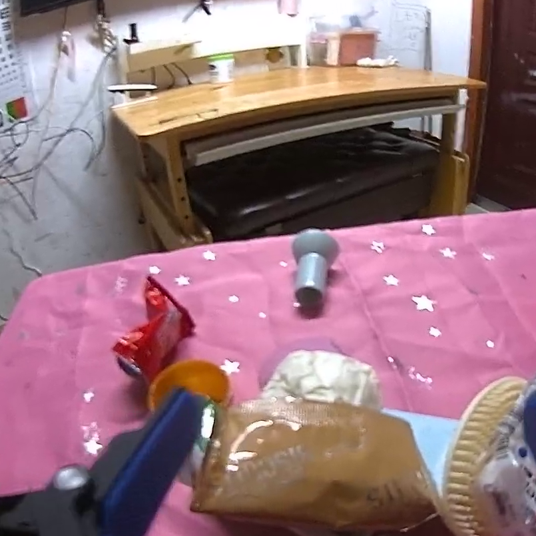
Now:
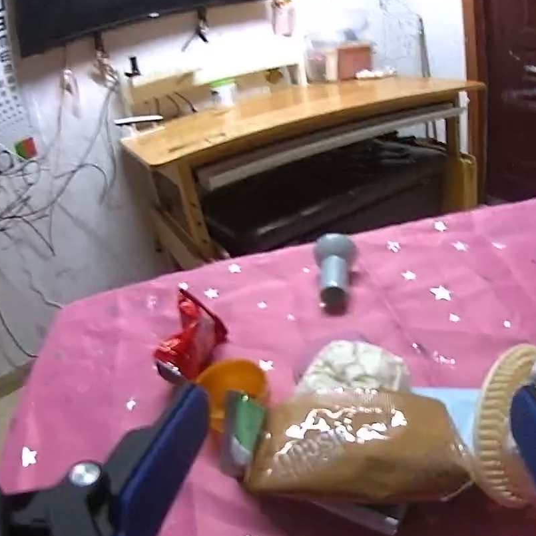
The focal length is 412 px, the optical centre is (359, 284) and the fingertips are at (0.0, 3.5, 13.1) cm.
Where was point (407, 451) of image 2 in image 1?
[372, 476]
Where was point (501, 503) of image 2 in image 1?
out of view
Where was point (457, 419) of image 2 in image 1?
[423, 446]
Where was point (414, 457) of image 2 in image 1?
[379, 483]
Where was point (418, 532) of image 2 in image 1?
out of view
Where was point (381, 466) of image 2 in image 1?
[343, 492]
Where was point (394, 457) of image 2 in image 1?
[358, 483]
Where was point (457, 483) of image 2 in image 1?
[422, 515]
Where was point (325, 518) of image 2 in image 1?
out of view
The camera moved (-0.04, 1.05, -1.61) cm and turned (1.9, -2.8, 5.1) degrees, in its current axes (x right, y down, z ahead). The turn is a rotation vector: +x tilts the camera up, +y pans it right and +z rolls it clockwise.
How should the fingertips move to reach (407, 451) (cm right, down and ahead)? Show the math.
Match in image 1: (372, 476)
Lens distortion: too large to triangulate
Depth by eye ~ 13.0 cm
Right of the camera ~ 1.6 cm
Down from the camera ~ 5.6 cm
Offset = (right, down, depth) - fingertips = (1.6, 5.6, 13.0) - (0.0, 3.5, 13.1) = (1.6, 2.1, -0.1) cm
Would closing now pinch that exact spot? no
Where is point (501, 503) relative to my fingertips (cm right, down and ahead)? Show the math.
Match in image 1: out of view, so can't triangulate
Depth by eye ~ 13.6 cm
Right of the camera ~ 5.5 cm
Down from the camera ~ 8.5 cm
Offset = (right, down, depth) - fingertips = (5.5, 8.5, 13.6) - (0.0, 3.5, 13.1) = (5.5, 5.0, 0.5) cm
Would closing now pinch that exact spot? no
